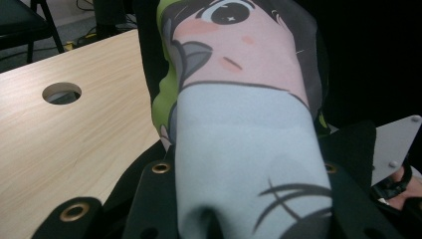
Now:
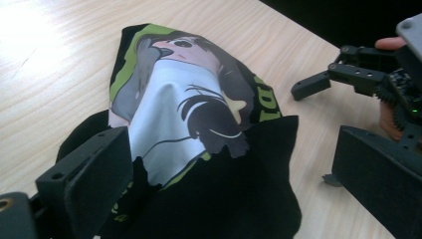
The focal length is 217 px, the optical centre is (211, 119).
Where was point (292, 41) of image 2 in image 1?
hidden
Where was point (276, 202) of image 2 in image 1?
out of view
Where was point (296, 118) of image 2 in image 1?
moved
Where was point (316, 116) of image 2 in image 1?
hidden
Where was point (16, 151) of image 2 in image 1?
out of view
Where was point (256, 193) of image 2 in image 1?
out of view
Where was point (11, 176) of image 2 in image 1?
out of view
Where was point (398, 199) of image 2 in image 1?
on the gripper
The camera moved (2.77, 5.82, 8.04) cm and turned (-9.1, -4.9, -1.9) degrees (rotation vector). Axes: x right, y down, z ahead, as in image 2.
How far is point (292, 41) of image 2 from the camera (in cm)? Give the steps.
Match in image 1: hidden, so can't triangulate
Depth by eye: about 31.2 cm
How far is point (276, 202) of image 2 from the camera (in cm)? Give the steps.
Match in image 1: out of view, so can't triangulate
Depth by eye: about 13.0 cm
